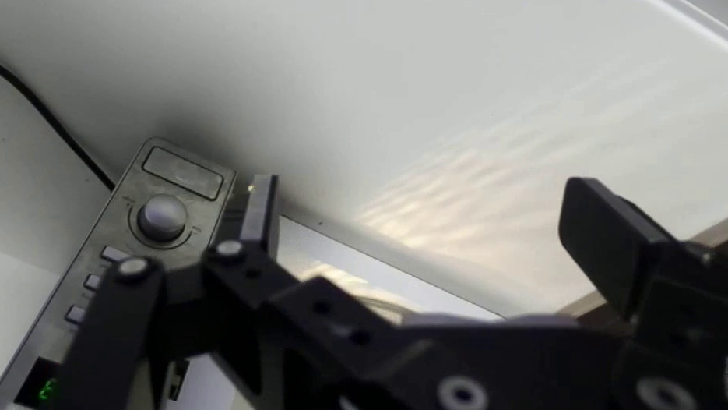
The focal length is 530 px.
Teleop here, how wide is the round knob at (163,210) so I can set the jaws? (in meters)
It's about 0.032 meters across.
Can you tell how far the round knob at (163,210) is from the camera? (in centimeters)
Roughly 37.0 centimeters.
